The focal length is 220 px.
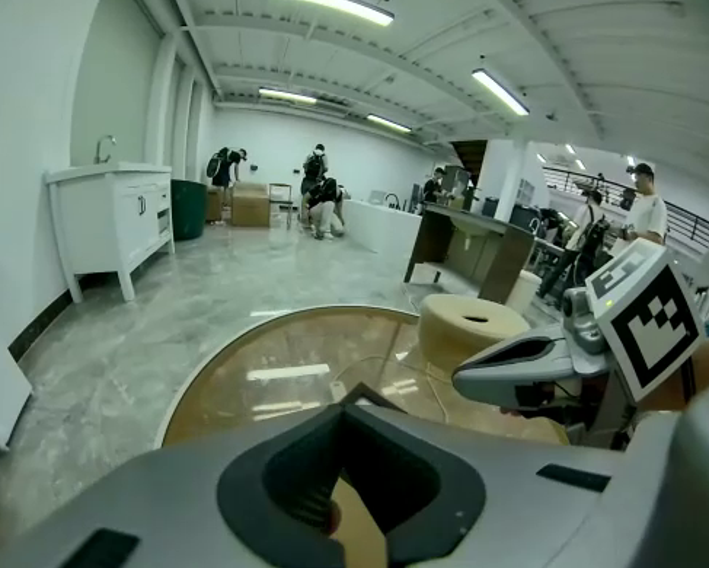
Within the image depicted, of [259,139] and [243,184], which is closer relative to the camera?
[243,184]

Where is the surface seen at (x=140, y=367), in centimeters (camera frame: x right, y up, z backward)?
(-87.5, -33.4, -62.9)

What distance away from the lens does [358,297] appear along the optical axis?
162.7 cm

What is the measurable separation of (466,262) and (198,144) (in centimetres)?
469.8

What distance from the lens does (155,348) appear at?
2.425 feet

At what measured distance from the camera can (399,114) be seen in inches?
163.53

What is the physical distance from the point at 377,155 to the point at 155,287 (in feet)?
19.515

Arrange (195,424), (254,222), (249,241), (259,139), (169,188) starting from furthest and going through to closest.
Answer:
(259,139) > (254,222) > (249,241) > (169,188) > (195,424)

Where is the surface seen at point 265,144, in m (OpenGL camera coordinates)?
(-2.055, 3.344, -4.530)

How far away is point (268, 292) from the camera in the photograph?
142.7cm

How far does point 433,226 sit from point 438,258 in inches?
14.35

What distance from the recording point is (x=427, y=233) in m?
1.949

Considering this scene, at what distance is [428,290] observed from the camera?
2.068 meters

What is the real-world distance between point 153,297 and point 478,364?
1.628m

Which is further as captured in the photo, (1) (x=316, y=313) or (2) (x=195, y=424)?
(1) (x=316, y=313)

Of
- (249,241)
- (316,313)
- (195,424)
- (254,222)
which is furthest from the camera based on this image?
(254,222)

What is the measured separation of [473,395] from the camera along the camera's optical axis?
14.5 centimetres

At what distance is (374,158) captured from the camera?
555.3 centimetres

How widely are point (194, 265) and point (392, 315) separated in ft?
5.836

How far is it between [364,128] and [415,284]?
193.94 inches

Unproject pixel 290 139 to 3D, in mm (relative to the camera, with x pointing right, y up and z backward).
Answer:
(-1489, 3516, -4661)

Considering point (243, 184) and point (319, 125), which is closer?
point (243, 184)

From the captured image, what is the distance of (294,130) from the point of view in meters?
4.605
